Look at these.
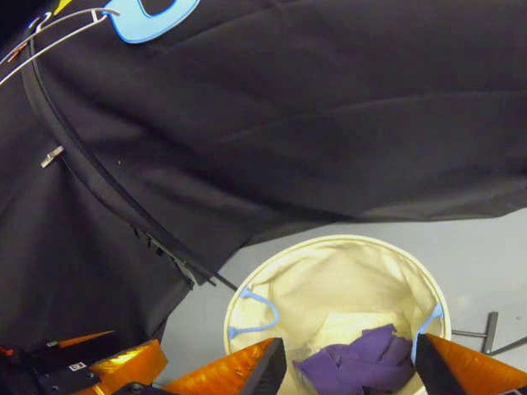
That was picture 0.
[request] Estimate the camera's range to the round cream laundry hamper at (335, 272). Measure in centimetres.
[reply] 57.6 centimetres
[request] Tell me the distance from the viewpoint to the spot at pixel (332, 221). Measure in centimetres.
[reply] 111.1 centimetres
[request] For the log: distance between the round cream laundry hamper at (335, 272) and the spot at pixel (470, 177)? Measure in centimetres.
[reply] 65.5 centimetres
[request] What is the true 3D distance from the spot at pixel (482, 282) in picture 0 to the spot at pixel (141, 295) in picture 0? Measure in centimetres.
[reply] 139.6 centimetres
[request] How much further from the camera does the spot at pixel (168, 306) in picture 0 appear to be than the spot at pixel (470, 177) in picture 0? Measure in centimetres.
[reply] 46.7 centimetres
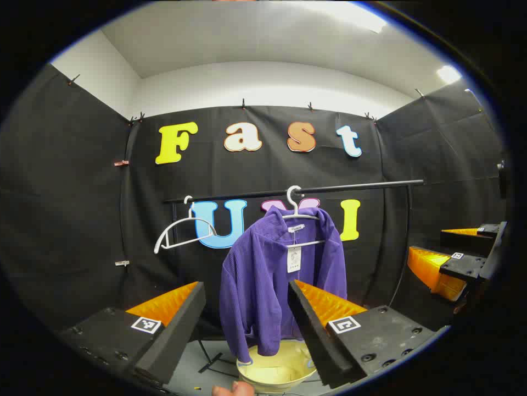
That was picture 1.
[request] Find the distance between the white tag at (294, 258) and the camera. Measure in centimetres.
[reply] 53.0 centimetres
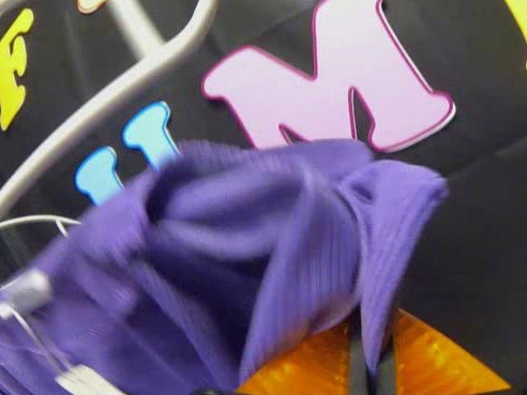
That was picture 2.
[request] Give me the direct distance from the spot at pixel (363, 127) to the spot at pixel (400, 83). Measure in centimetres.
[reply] 9.5 centimetres
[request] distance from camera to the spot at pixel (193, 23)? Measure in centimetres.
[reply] 52.4 centimetres
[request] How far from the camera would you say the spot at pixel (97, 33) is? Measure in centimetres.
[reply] 60.3 centimetres
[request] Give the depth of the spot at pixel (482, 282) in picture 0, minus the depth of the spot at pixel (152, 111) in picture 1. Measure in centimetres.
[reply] -35.1 centimetres
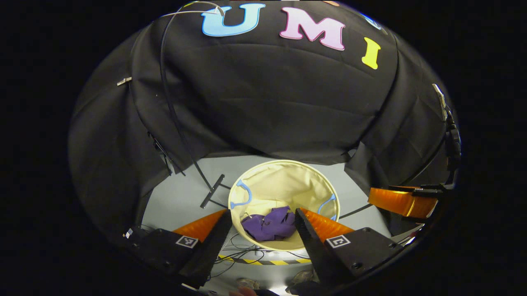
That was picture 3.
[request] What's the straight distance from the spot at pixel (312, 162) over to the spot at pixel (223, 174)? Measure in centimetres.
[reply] 74.6 centimetres
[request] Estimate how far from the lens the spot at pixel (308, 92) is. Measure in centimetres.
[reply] 59.5 centimetres
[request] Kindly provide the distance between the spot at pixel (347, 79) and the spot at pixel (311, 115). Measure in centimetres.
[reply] 33.3 centimetres
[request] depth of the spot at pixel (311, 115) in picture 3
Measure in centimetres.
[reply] 70.5 centimetres
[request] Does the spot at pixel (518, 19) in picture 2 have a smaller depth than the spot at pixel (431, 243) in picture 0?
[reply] Yep
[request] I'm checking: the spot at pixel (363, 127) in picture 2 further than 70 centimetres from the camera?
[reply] Nope
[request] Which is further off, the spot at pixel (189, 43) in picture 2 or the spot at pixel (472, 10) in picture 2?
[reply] The spot at pixel (189, 43) in picture 2
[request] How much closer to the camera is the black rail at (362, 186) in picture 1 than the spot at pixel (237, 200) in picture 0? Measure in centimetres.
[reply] 62.3 centimetres
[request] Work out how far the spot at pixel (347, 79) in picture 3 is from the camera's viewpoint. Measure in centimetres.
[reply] 51.0 centimetres
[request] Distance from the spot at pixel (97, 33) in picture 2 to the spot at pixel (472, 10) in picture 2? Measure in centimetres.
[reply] 73.4 centimetres
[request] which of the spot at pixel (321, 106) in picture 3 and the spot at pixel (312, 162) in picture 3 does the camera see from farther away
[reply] The spot at pixel (312, 162) in picture 3
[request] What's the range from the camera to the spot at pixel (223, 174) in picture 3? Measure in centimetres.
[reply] 101.9 centimetres
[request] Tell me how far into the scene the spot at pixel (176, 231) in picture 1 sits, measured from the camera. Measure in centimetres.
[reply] 92.7 centimetres
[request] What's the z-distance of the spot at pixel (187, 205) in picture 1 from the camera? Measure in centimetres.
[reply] 95.1 centimetres
